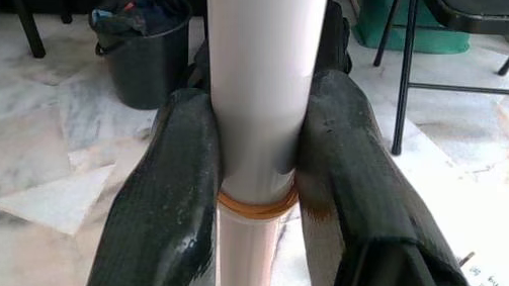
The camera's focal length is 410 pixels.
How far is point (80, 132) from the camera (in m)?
1.088
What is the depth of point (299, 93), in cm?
7.9
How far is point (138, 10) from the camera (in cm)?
107.4
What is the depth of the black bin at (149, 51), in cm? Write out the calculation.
Physical size ≈ 24.1 cm
Opposite edges: (96, 51), (187, 51)
Size in pixels = 187 - 96 = 91 px
Distance from the camera = focal length * physical size / size in pixels = 410 * 24.1 / 91 = 108.6 cm
